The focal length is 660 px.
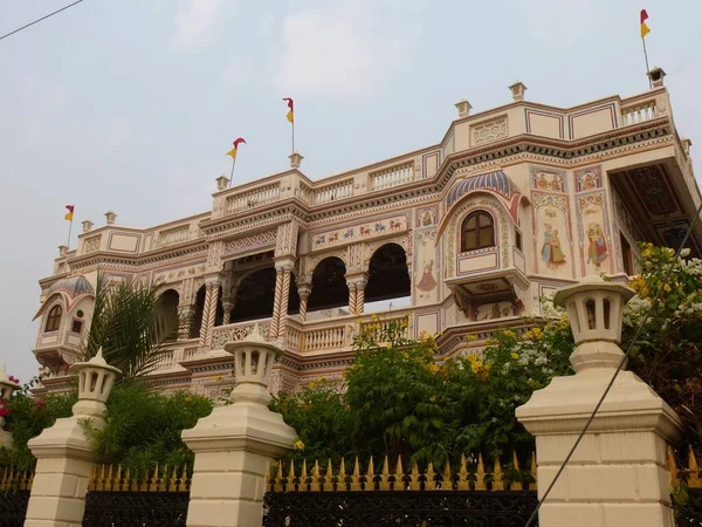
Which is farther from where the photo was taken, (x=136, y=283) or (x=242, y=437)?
(x=136, y=283)

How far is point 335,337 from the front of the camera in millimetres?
16453

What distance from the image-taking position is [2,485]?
24.2ft

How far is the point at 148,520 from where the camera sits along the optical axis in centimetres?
589

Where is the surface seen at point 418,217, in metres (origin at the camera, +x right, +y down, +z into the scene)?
(1.72, -1.18, 16.98)

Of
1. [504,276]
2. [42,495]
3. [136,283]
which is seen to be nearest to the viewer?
[42,495]

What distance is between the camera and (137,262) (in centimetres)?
2241

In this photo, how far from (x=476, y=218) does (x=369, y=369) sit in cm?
936

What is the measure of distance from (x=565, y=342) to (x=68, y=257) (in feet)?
70.6

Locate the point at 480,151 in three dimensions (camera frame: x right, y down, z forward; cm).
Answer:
(306, -264, 1568)

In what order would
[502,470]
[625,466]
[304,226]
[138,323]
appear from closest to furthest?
[625,466] → [502,470] → [138,323] → [304,226]

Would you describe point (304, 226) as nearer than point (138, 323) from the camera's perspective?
No

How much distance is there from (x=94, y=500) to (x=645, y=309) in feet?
17.4

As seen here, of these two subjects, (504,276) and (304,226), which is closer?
(504,276)

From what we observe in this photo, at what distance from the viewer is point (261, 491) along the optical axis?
5250mm

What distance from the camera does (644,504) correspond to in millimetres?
3508

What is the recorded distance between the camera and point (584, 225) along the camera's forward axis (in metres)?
14.9

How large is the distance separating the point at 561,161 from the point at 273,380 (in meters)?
8.58

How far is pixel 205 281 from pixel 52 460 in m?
13.4

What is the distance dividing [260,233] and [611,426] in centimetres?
1580

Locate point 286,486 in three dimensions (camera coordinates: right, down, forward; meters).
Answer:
(-0.52, 1.79, 5.31)

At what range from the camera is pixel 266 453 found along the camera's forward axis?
17.4 feet

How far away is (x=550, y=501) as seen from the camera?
3.77 metres
